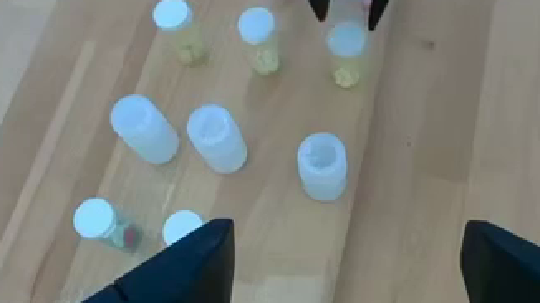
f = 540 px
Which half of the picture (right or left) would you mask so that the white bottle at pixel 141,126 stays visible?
right

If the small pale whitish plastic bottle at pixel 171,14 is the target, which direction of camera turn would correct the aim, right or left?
left

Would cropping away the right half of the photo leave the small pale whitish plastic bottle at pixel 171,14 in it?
yes

